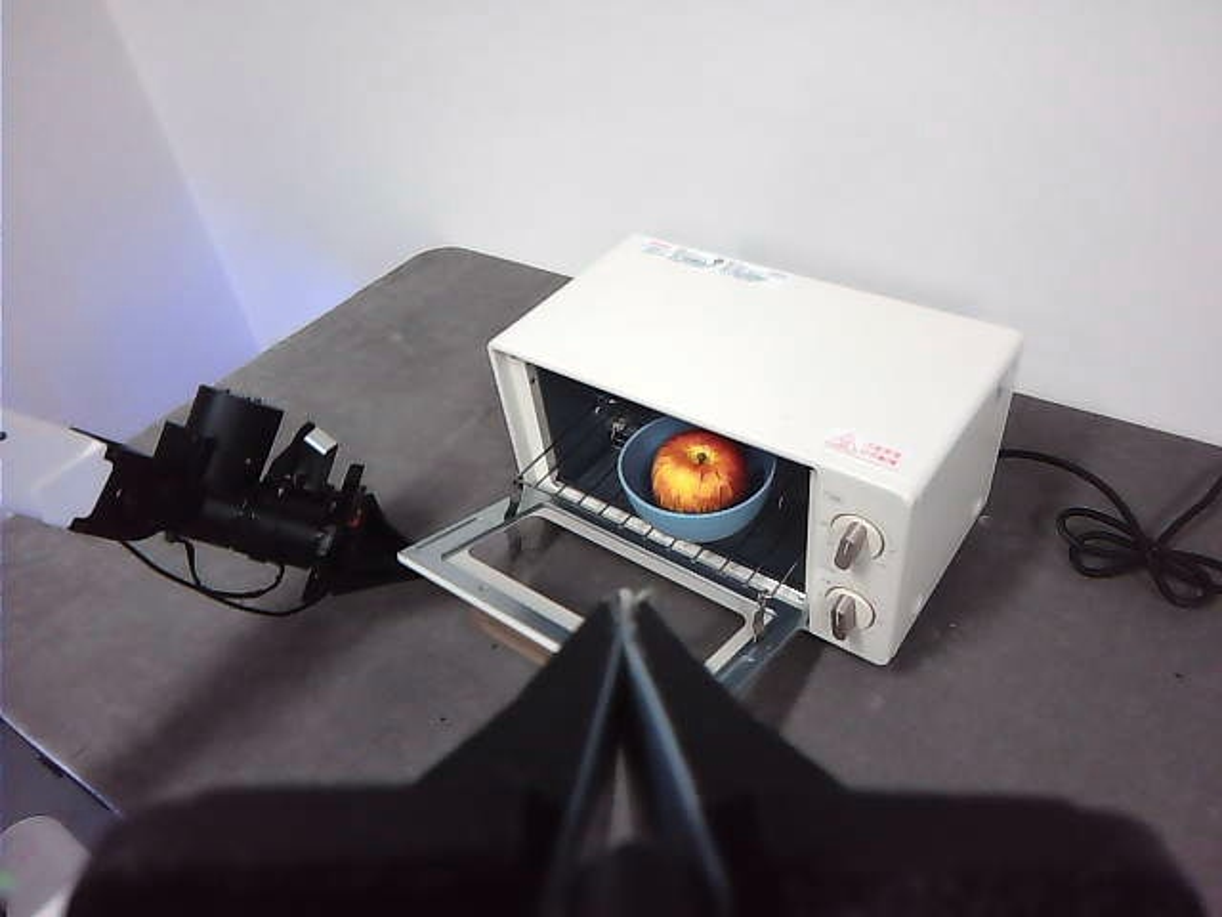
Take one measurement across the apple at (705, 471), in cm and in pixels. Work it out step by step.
Real size ≈ 7.3 cm
Edge pixels: (652, 471), (747, 471)
Size in pixels = 747 − 652 = 95 px
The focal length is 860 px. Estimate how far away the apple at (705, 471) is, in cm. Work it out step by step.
Depth = focal length × real size ÷ size in pixels = 860 × 7.3 ÷ 95 = 66.1 cm
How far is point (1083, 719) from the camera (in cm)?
62.3
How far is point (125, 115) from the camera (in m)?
1.33
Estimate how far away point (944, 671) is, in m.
0.66
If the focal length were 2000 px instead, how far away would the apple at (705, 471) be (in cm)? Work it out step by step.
Depth = focal length × real size ÷ size in pixels = 2000 × 7.3 ÷ 95 = 153.7 cm
